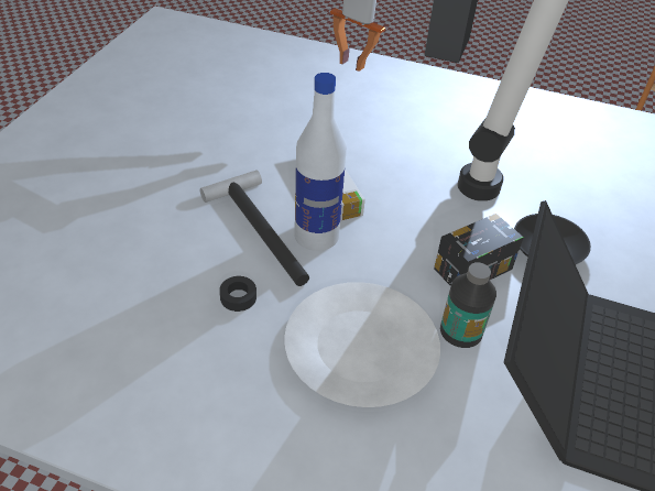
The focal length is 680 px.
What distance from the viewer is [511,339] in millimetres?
808

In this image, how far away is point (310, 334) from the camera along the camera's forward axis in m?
0.996

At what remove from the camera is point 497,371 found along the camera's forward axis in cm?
97.5

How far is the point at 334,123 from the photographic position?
990mm

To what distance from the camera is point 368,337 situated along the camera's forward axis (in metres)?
1.002

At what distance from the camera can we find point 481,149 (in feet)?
3.852

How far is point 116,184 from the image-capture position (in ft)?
4.024

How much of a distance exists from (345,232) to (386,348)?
0.252 m

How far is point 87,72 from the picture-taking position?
1.493 meters

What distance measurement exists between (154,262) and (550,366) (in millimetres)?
619

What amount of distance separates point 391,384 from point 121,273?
46.0 centimetres

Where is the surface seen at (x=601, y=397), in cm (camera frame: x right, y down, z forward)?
(37.5, 20.9, 93.7)

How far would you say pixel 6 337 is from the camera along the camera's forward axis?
97.2 cm

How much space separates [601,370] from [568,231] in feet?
0.931

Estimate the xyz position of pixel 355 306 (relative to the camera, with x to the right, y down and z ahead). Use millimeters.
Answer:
(42, 93, 1040)

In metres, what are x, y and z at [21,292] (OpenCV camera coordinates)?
(-0.471, 0.072, 1.034)

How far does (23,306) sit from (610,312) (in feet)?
2.926
